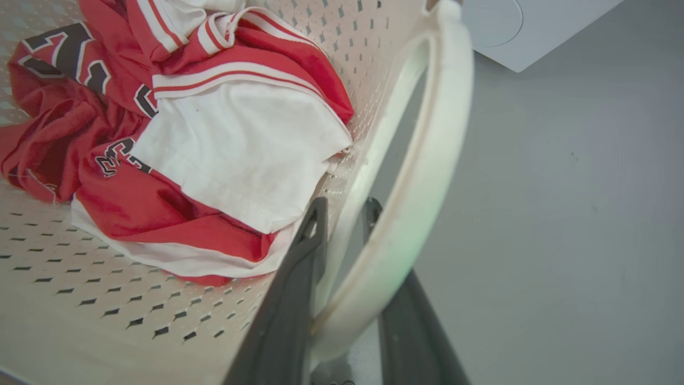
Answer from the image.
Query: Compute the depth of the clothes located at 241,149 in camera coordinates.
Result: about 0.220m
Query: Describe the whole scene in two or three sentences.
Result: A pale plastic basket with small holes in its sides holds a crumpled pile of red and white clothing with black lettering. A dark two-fingered gripper is positioned around the basket's rim. A plain grey surface fills the right side, with part of a white object at the top.
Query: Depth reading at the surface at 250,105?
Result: about 0.220m
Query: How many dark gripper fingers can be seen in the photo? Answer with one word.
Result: Two
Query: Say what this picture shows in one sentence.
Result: The picture shows a dark gripper at the rim of a pale perforated basket containing red and white clothing.
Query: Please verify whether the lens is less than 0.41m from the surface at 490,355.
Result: yep
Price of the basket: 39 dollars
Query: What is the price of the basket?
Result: The basket costs 39 dollars.
